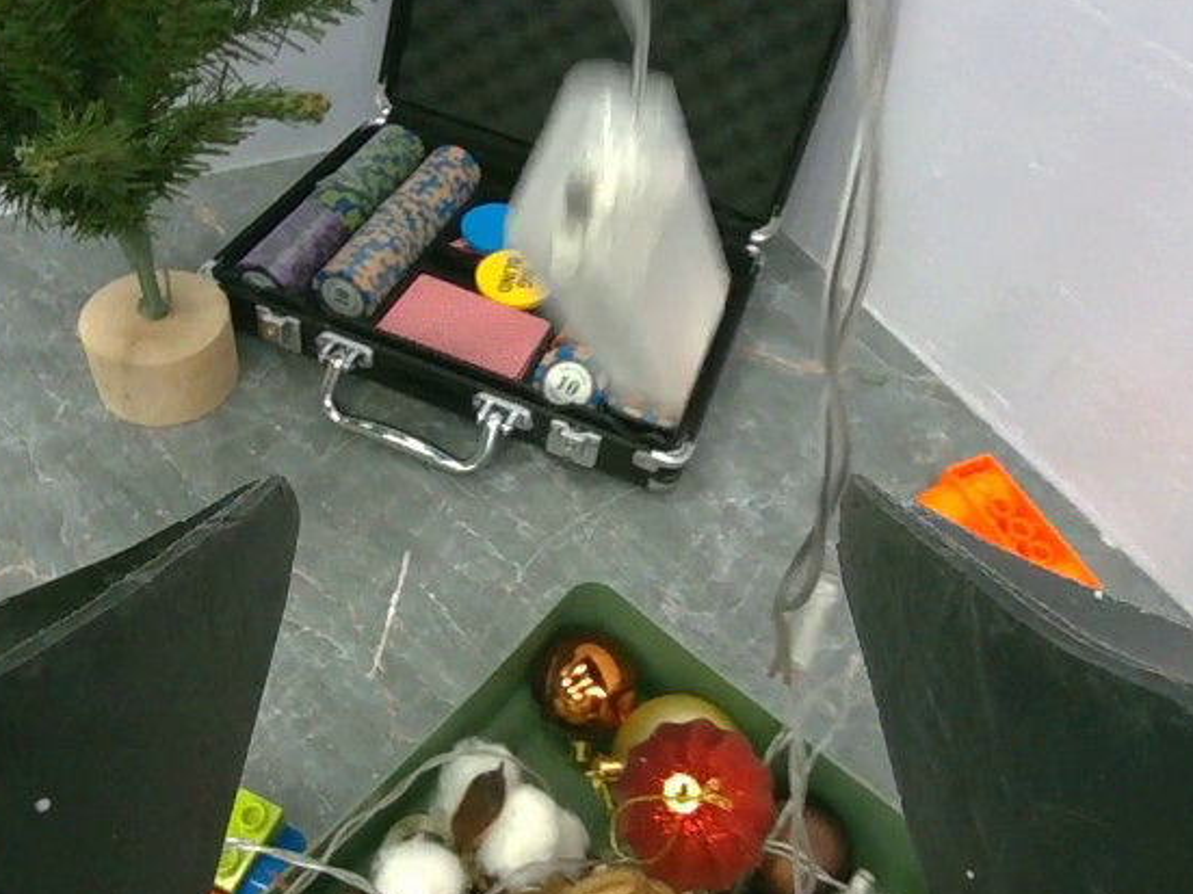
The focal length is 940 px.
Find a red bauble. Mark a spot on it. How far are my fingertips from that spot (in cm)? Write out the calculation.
Where the fingertips would meet: pixel (566, 498), depth ≈ 14.9 cm
Red bauble: pixel (696, 797), depth ≈ 32.6 cm
Forward = object depth - fingertip depth = 32.6 - 14.9 = 17.7 cm
Right of the fingertips ≈ 4.4 cm
Down from the fingertips ≈ 12.5 cm
Distance = sqrt(forward^2 + right^2 + down^2) = sqrt(17.7^2 + 4.4^2 + 12.5^2) = 22.1 cm
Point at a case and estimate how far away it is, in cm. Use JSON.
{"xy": [505, 18], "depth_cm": 63.5}
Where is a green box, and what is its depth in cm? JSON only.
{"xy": [499, 713], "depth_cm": 40.3}
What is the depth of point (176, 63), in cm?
35.6
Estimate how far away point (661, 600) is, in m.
0.47
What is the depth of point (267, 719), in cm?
40.4
